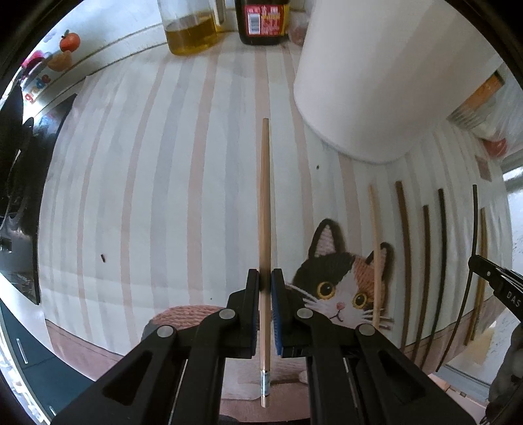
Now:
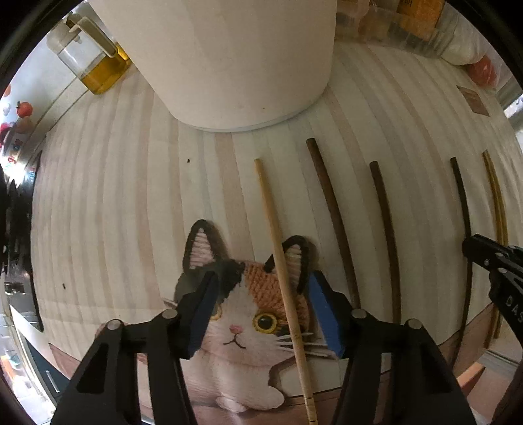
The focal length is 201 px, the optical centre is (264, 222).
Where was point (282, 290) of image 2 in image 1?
[375, 277]
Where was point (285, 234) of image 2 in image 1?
[380, 240]
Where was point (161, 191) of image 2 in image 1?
[291, 184]
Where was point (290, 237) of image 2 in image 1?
[382, 242]
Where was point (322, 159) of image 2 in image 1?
[403, 196]
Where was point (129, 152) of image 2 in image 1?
[247, 134]
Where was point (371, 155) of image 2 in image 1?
[425, 200]
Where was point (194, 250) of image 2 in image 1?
[320, 242]
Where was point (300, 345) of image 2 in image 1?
[378, 317]
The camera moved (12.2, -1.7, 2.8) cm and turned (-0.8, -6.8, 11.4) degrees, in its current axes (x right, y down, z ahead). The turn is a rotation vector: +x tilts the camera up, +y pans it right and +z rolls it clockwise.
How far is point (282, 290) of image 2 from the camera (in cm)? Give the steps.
Match in image 1: (375, 277)
Lens distortion: too large to triangulate
Depth ≈ 12.5 cm
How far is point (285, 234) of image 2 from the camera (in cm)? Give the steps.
Match in image 1: (380, 240)
Lens distortion: too large to triangulate
Depth ≈ 13.2 cm
